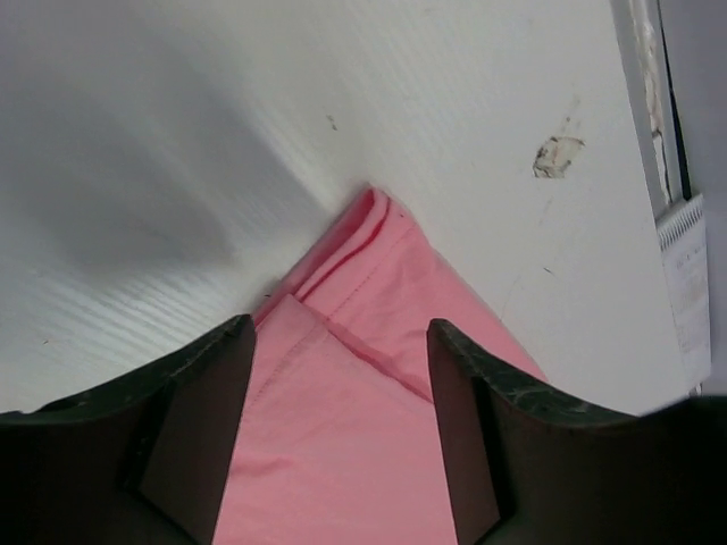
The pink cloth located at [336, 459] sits thirteen centimetres from the gripper's fingertips.
